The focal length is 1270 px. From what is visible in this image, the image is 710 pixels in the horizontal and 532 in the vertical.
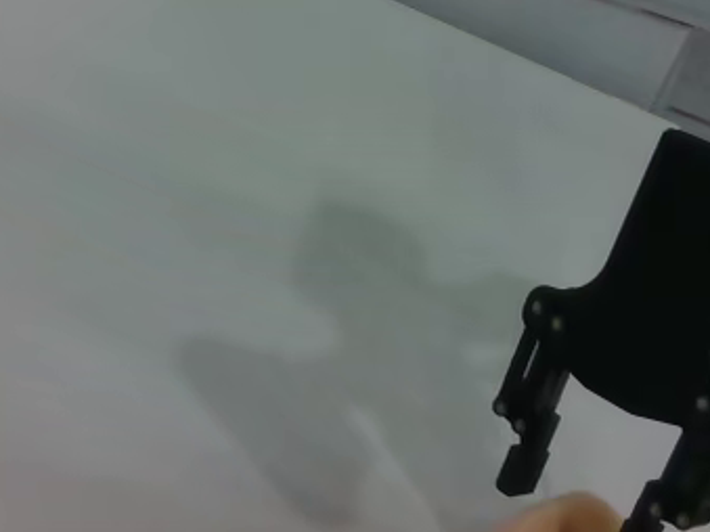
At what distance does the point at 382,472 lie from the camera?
51.7cm

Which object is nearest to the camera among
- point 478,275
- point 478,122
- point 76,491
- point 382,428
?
point 76,491

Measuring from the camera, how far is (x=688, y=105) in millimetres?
394

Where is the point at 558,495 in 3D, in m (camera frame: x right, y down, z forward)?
(0.076, 0.086, 0.489)

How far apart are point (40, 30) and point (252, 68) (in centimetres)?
12.6

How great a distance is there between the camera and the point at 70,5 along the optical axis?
744mm

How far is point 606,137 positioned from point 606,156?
2.8 centimetres

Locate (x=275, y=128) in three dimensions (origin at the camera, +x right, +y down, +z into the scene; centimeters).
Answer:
(-4.4, -7.7, 70.8)

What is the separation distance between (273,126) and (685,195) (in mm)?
353

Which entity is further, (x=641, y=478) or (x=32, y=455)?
(x=641, y=478)

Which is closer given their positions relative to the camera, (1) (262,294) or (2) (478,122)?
(1) (262,294)

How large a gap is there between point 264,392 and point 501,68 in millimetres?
421

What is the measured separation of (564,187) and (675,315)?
372mm

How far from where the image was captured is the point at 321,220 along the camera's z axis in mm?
649

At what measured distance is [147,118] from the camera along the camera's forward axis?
2.201 ft

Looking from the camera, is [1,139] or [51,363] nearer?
[51,363]

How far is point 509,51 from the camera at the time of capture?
918 millimetres

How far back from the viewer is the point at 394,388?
56.1 centimetres

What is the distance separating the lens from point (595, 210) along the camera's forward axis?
2.481 ft

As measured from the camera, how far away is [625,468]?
57.3 cm

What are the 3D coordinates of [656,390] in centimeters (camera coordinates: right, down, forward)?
(9.4, 3.9, 40.8)

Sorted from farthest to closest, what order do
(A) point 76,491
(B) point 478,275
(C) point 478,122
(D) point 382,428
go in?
(C) point 478,122 → (B) point 478,275 → (D) point 382,428 → (A) point 76,491

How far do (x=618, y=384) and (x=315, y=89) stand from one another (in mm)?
392
